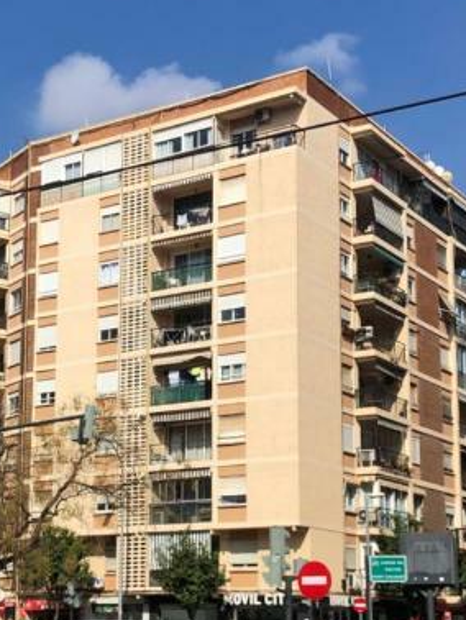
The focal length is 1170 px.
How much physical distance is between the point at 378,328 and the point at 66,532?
1953 centimetres

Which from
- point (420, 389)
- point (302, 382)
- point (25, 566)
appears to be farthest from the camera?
point (420, 389)

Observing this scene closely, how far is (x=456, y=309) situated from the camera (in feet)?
226

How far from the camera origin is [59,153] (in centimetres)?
6258

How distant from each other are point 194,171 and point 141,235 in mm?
4061

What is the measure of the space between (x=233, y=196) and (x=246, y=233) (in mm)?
2086

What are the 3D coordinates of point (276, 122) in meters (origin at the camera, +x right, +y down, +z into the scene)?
(2.01, -8.85, 56.80)

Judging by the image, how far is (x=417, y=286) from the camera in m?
64.3

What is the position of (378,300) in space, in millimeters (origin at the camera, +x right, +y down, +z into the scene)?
(7090, -395, 58150)

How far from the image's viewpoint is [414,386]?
61.6m

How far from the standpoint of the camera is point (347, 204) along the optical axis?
5912 centimetres

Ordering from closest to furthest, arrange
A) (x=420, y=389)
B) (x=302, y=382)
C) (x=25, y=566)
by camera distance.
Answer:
(x=25, y=566) < (x=302, y=382) < (x=420, y=389)

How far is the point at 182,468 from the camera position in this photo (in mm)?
54341

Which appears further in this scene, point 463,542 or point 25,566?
point 463,542

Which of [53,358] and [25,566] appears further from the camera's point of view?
[53,358]

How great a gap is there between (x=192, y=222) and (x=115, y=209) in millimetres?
4318

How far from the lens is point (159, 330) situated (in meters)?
57.2

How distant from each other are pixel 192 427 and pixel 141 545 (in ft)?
20.0

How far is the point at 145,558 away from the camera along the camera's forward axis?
177ft

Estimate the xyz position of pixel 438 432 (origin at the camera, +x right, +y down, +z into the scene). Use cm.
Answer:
(1116, 667, 6388)

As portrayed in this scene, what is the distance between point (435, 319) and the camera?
65961 millimetres

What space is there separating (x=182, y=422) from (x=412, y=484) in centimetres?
1277
